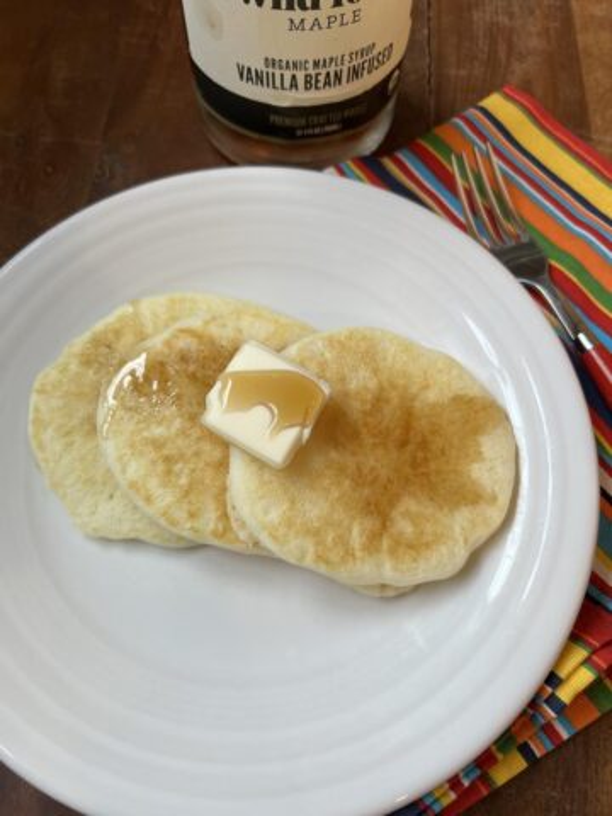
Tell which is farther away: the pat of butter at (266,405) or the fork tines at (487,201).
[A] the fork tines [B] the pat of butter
[A] the fork tines
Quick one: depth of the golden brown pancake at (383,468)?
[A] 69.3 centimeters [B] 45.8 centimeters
[B] 45.8 centimeters
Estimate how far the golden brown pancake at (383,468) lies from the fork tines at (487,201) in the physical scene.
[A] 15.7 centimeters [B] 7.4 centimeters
[A] 15.7 centimeters
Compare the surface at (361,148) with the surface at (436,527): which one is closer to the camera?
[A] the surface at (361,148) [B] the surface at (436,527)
[B] the surface at (436,527)
